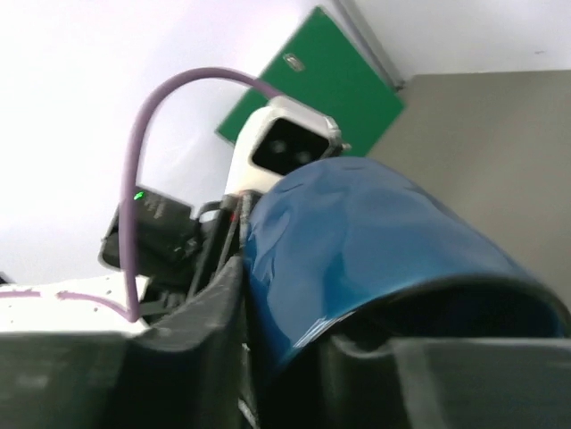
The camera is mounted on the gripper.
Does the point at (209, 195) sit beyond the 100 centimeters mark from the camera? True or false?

false

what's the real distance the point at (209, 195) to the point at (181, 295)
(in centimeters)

About 51 centimeters.

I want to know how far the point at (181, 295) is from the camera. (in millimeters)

Approximately 290 millimeters.

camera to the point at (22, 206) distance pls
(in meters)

0.64 meters, roughly.

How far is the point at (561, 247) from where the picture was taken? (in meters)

Roughly 0.42 meters.

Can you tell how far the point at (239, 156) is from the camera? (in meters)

Looks like 0.22 meters.

